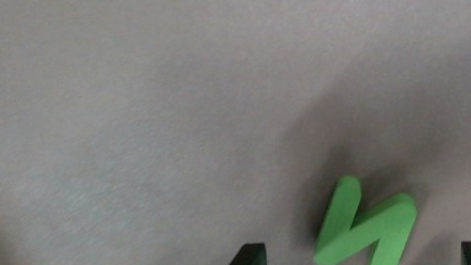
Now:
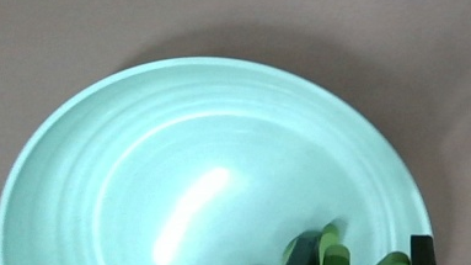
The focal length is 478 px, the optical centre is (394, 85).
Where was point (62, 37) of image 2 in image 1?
out of view
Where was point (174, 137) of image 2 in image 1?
out of view
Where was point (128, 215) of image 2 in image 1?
out of view
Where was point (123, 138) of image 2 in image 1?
out of view
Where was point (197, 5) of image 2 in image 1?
out of view
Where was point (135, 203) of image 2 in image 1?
out of view
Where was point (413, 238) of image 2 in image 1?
on the gripper
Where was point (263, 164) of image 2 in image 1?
out of view
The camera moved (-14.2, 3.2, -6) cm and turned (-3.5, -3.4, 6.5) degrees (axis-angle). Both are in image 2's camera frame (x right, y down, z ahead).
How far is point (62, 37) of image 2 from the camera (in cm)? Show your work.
In image 1: out of view, so can't triangulate
Depth ≈ 22.1 cm
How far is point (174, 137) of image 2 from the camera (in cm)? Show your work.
In image 1: out of view, so can't triangulate
Depth ≈ 22.8 cm
